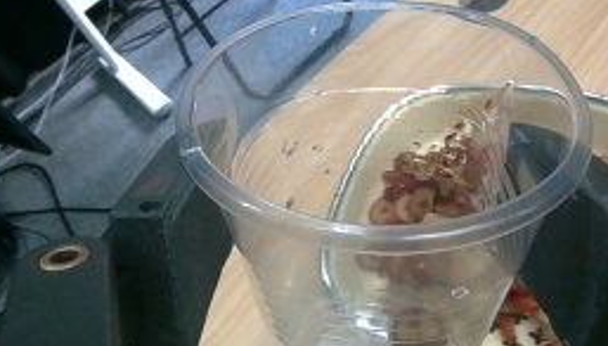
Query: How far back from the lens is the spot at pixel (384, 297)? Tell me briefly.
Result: Close to 7.5 centimetres.
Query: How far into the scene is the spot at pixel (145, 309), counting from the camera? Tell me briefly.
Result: About 8.0 centimetres from the camera.
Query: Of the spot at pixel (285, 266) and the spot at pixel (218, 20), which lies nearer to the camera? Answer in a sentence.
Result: The spot at pixel (285, 266) sits closer.
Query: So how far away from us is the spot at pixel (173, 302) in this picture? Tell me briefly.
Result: Around 7.9 centimetres.
